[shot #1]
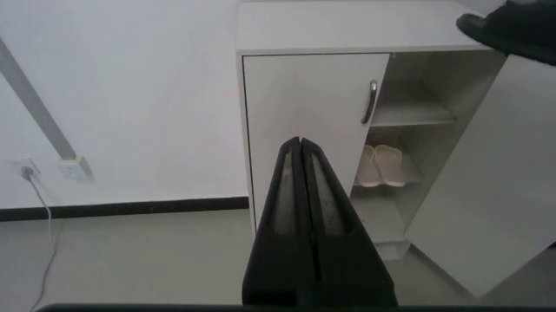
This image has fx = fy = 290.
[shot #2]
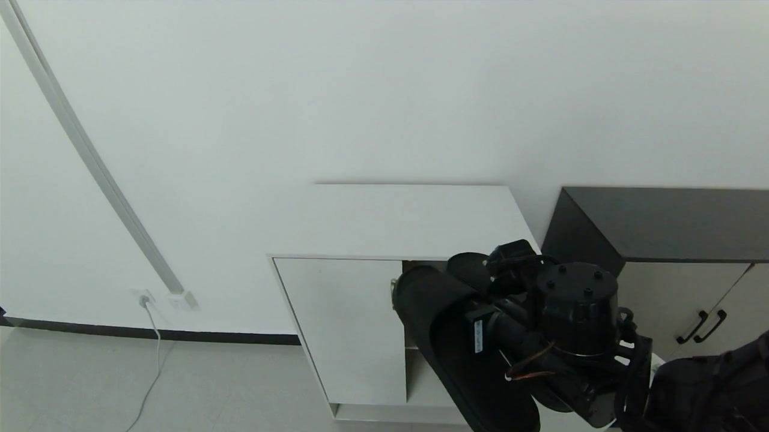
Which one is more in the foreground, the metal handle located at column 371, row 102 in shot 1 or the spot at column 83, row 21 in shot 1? the metal handle located at column 371, row 102 in shot 1
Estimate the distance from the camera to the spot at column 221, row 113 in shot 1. 918 mm
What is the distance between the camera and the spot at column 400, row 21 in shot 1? 600 mm
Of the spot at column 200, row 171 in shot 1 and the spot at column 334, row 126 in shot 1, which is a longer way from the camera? the spot at column 200, row 171 in shot 1
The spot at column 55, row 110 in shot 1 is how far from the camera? 869 mm
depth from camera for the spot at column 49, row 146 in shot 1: 948 mm
